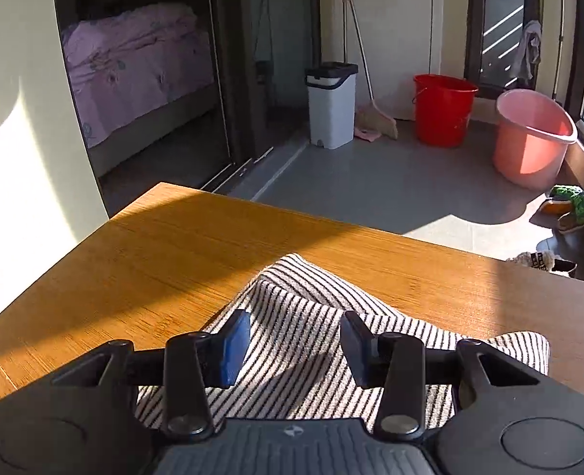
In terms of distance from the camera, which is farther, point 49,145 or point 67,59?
point 67,59

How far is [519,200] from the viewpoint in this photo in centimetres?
127.4

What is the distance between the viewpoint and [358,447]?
0.052 m

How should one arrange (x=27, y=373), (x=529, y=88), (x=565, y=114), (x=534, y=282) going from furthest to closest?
(x=529, y=88) → (x=565, y=114) → (x=534, y=282) → (x=27, y=373)

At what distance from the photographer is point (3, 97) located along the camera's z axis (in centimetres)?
42.3

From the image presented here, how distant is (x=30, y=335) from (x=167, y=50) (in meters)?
1.724

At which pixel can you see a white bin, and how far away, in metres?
[332, 104], 1.542 metres

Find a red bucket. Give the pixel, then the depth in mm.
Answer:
(443, 109), 1555 mm

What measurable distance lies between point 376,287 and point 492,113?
2.018 meters

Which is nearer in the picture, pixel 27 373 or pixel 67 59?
pixel 27 373

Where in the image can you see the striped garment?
[313, 321]

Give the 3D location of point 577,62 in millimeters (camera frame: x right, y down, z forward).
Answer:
(1555, -948, 1308)

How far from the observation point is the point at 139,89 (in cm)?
147.9

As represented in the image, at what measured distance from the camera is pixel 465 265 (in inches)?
10.38

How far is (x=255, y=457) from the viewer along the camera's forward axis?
51 mm

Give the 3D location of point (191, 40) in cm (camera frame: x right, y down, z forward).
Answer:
(-54.9, -106.0, 167.8)

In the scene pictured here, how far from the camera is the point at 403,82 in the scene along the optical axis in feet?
5.996

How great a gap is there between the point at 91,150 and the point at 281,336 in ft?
4.942

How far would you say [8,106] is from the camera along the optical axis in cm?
43.9

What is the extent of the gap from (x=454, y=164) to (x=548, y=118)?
590 mm

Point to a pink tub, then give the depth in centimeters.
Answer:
[531,138], 121.3 centimeters
